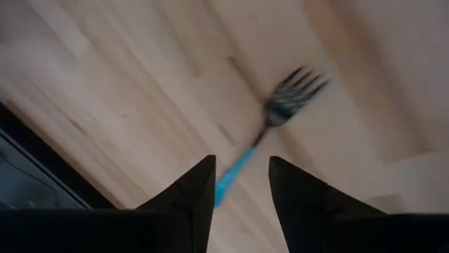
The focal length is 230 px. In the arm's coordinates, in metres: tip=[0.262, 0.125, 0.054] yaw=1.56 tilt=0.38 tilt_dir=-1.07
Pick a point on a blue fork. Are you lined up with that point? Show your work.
Blue fork: pixel (270, 123)
Going straight down, the gripper lands at: (270, 111)
Offset right in the image: about 0.001 m
Offset up in the image: about -0.009 m
Image right, in the arm's axes = (cos(yaw), sin(yaw)) = (cos(1.56), sin(1.56)) = (0.011, 1.000)
Image up, in the arm's axes = (-sin(yaw), cos(yaw)) = (-1.000, 0.011)
Move = offset right * image right + offset up * image up = 0.001 * (0.011, 1.000) + (-0.009) * (-1.000, 0.011) = (0.009, 0.001) m
New position = tip + move = (0.262, 0.125) + (0.009, 0.001) = (0.271, 0.126) m
Distance to move = sqrt(0.009^2 + 0.001^2) = 0.009 m
Lined up (within 0.02 m)? 0.009 < 0.02, so yes
